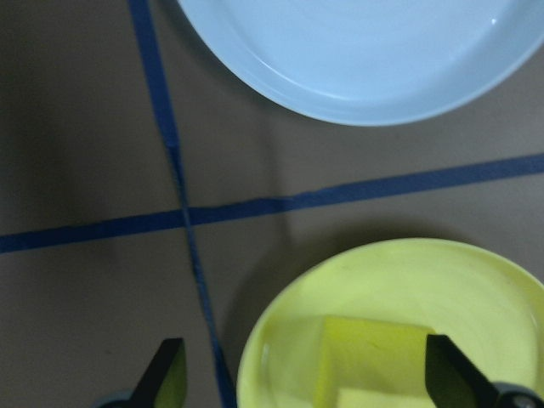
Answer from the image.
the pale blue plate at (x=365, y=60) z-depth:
19 cm
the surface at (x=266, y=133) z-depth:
20 cm
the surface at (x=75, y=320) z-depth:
24 cm
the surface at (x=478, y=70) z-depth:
19 cm
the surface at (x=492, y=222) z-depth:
21 cm
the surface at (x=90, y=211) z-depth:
22 cm
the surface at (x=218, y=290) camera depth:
23 cm
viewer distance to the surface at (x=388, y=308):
22 cm
